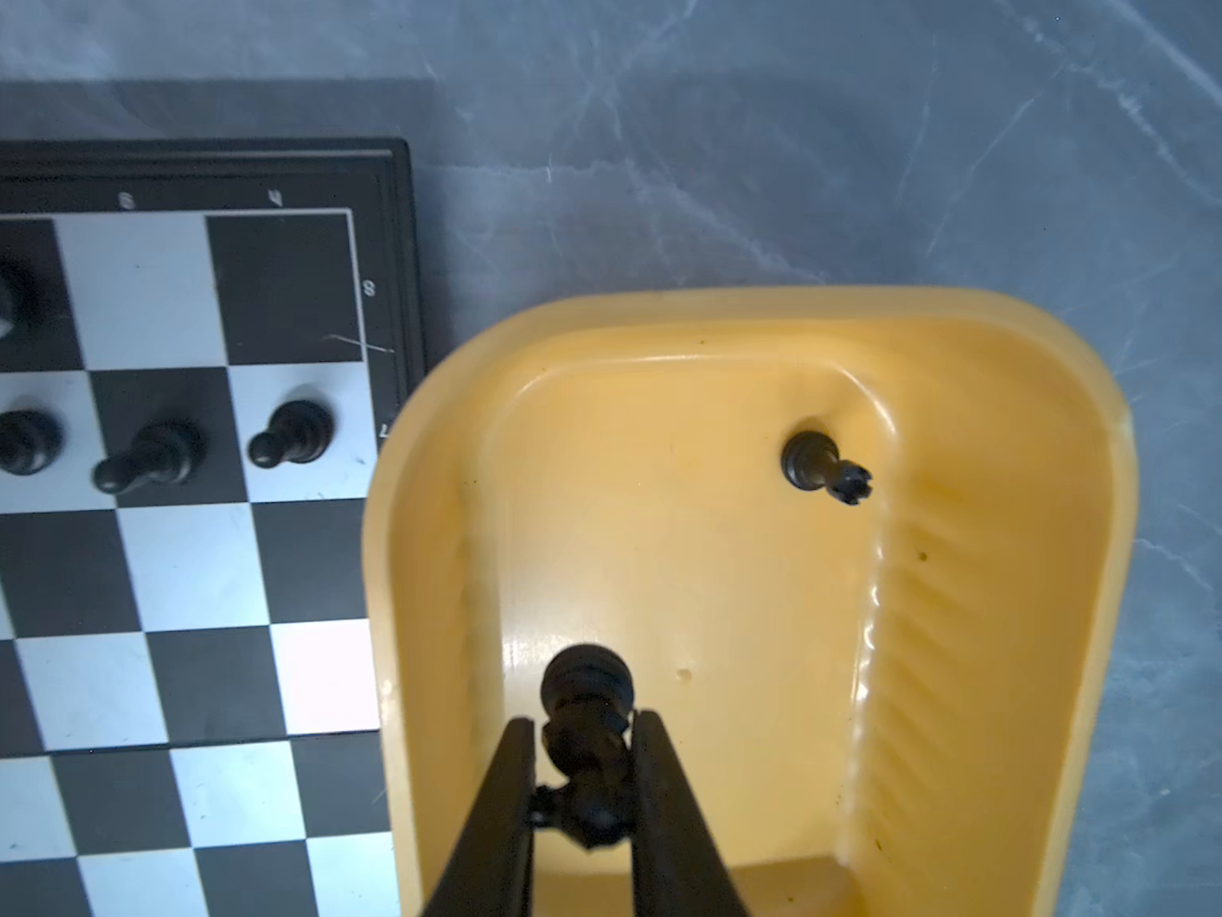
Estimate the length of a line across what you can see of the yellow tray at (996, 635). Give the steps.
True size ~ 16.2 cm
Edge pixels: (368, 608), (1116, 608)
Size in the image = 1116 - 368 = 748 px
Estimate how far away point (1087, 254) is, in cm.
16.9
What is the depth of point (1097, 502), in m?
0.12
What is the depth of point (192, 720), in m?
0.16
